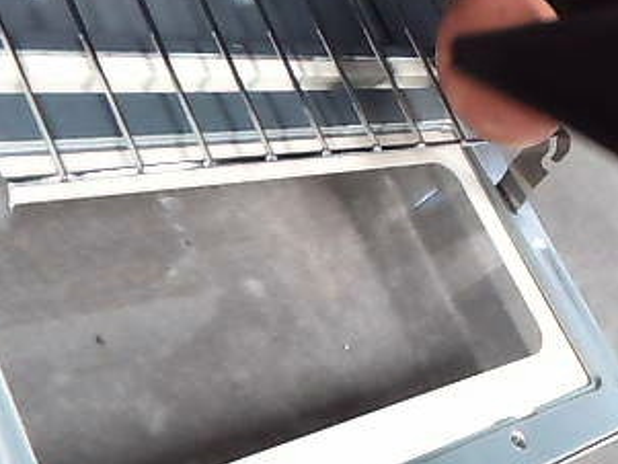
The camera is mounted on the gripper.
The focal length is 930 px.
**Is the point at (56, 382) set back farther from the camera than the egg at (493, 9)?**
Nope.

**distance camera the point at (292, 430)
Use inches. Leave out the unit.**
12.8

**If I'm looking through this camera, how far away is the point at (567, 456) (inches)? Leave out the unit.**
14.3

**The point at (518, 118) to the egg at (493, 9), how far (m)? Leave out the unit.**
0.037

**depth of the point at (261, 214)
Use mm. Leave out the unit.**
374

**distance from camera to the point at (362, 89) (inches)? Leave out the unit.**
15.9

